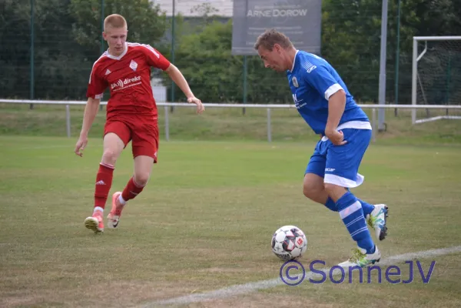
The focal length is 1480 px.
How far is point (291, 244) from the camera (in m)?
10.80
